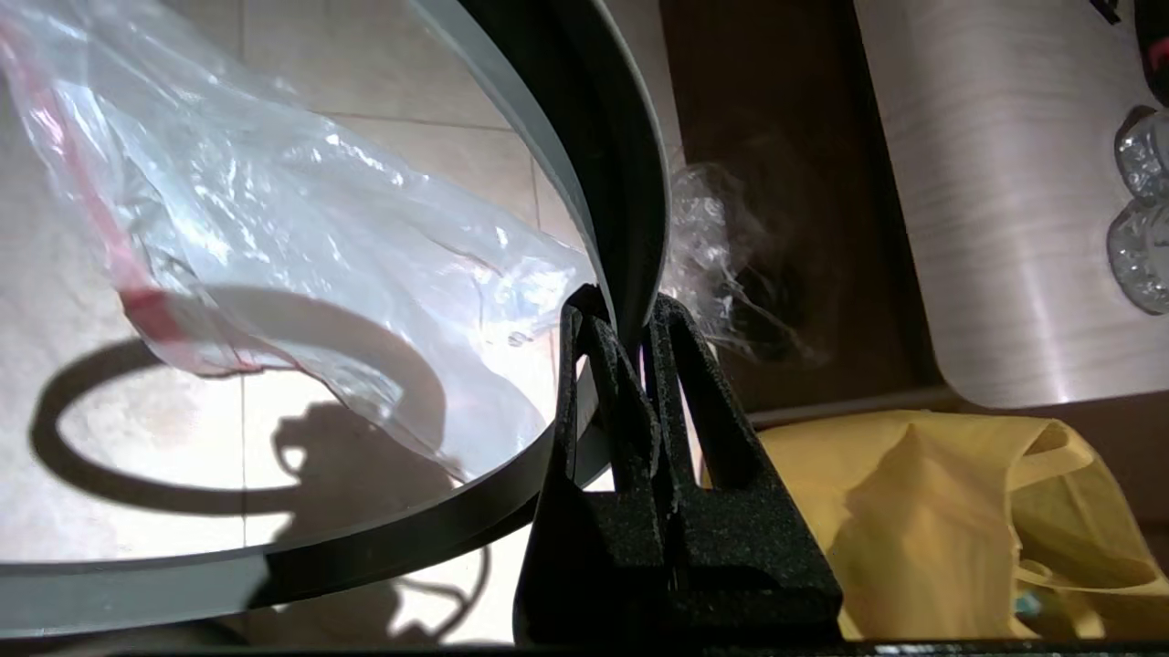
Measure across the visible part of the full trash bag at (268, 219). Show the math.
Actual span ≈ 21.1 cm
Endpoints: (180, 369), (328, 120)
Span in the image = √((328 - 180)² + (369 - 120)²) = 290 px
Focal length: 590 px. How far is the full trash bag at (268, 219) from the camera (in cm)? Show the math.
Depth = focal length · actual span / span in the image = 590 · 21.1 / 290 = 42.9 cm
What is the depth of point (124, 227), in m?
0.34
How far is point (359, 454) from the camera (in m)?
0.56
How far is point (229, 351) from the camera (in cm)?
42.0
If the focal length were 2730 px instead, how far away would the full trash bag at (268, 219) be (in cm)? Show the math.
Depth = focal length · actual span / span in the image = 2730 · 21.1 / 290 = 198.6 cm
